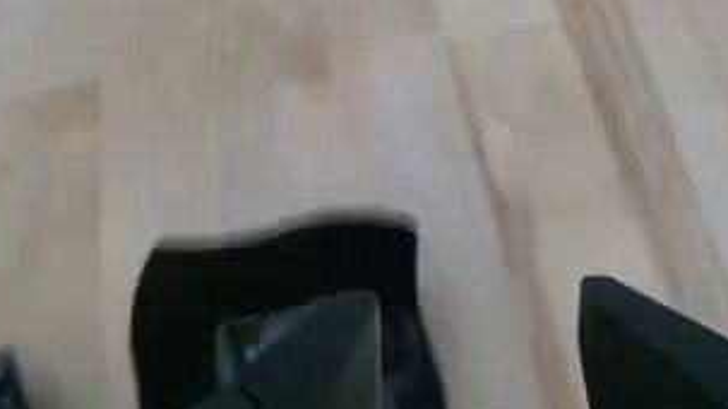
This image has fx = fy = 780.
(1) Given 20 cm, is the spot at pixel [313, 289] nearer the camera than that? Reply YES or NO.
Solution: NO.
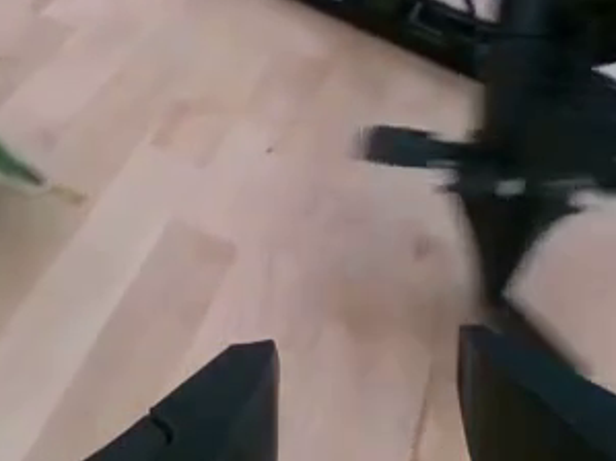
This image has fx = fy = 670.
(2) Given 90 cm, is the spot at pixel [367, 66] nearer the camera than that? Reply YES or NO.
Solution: YES.
